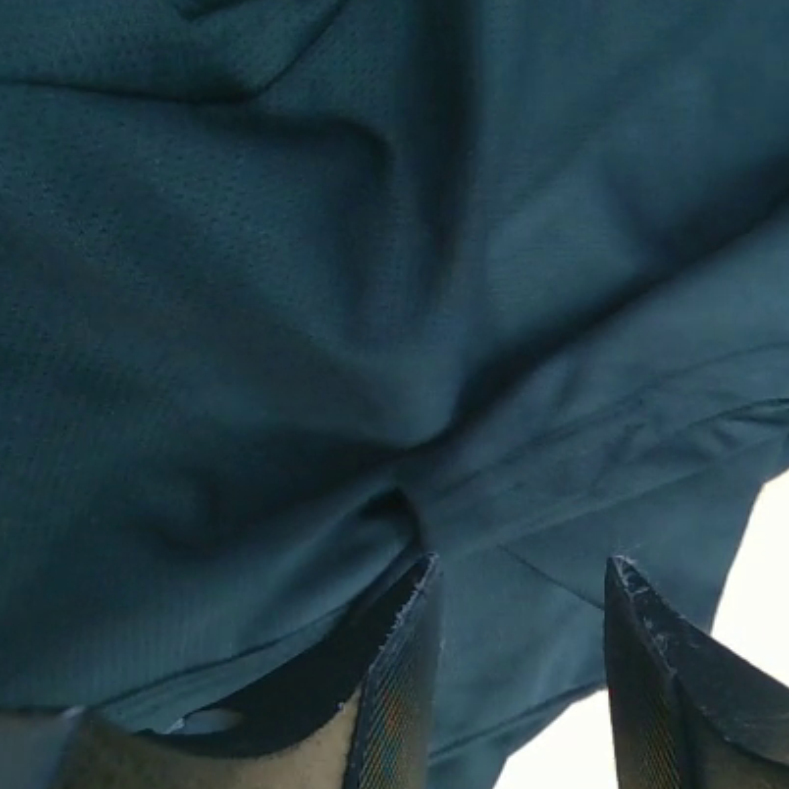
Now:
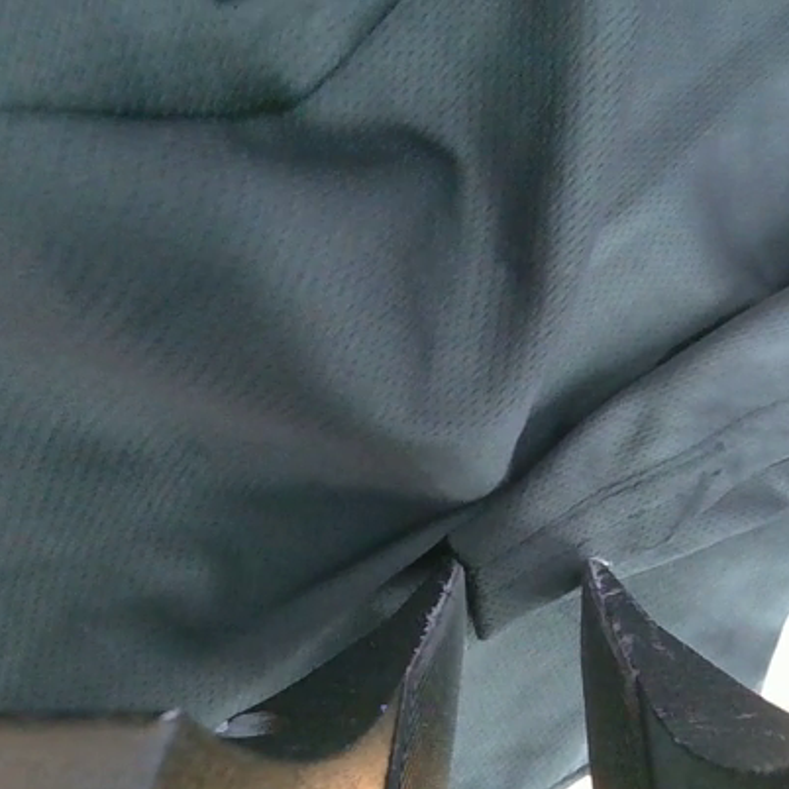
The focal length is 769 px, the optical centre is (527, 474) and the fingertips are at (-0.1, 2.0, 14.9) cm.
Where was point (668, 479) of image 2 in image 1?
[594, 431]
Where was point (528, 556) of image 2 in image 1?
[468, 495]
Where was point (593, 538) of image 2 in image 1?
[528, 482]
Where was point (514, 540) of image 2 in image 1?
[455, 479]
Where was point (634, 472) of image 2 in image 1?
[564, 423]
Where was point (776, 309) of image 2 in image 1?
[688, 281]
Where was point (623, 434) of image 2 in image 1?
[553, 390]
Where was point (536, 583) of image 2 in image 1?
[476, 520]
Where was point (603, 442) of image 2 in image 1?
[536, 396]
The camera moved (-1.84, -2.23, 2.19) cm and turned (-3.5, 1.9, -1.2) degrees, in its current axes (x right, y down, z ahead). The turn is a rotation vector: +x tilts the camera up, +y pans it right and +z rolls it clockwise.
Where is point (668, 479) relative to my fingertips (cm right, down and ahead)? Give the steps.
Same point in image 1: (594, 431)
Lens distortion: small
With the camera's turn undone = (594, 431) rotated by (3.5, -1.9, 1.2) degrees = (570, 385)
Shift in x = 570 − 668 = -98 px
Pixels from centre = 570 − 527 = 43 px
Depth = (focal length × move right − pixels from centre × move ahead) ÷ shift = (769 × (-1.84) − 43 × 2.19) ÷ (-98) = (-1414.96 − 94.17) ÷ (-98) = -1509.13 ÷ (-98) = 15.4 cm
Right of the camera = (x − centre x) × depth ÷ focal length = (668 − 527) × 15.4 ÷ 769 = 2.8 cm
Down from the camera = (y − centre y) × depth ÷ focal length = (479 − 474) × 15.4 ÷ 769 = 0.1 cm
Offset = (right, down, depth) − fingertips = (2.8, 0.1, 15.4) − (-0.1, 2.0, 14.9) = (2.9, -1.9, 0.5) cm
Between the fingers? no
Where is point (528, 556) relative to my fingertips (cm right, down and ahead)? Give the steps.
Same point in image 1: (468, 495)
Lens distortion: small
With the camera's turn undone = (468, 495) rotated by (3.5, -1.9, 1.2) degrees = (442, 446)
Shift in y = 446 − 556 = -110 px
Pixels from centre = 446 − 474 = -28 px
Depth = (focal length × move down − pixels from centre × move ahead) ÷ shift = (769 × (-2.23) − (-28) × 2.19) ÷ (-110) = (-1714.87 − (-61.32)) ÷ (-110) = -1653.55 ÷ (-110) = 15.0 cm
Right of the camera = (x − centre x) × depth ÷ focal length = (528 − 527) × 15.0 ÷ 769 = 0.0 cm
Down from the camera = (y − centre y) × depth ÷ focal length = (556 − 474) × 15.0 ÷ 769 = 1.6 cm
Offset = (right, down, depth) − fingertips = (0.0, 1.6, 15.0) − (-0.1, 2.0, 14.9) = (0.1, -0.4, 0.1) cm
Between the fingers? yes
